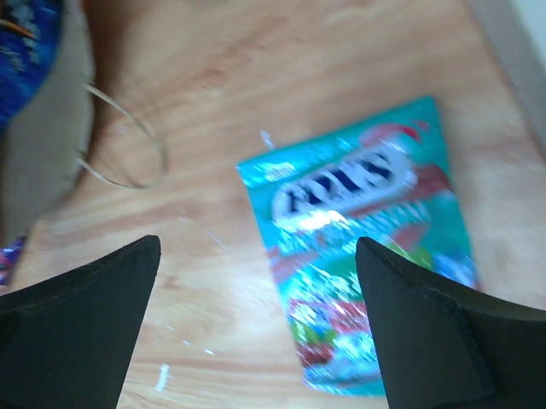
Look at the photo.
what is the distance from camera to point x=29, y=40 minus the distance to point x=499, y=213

16.4 cm

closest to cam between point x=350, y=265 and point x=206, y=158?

point x=350, y=265

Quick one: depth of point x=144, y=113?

29.6 cm

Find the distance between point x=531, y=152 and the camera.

17.7 cm

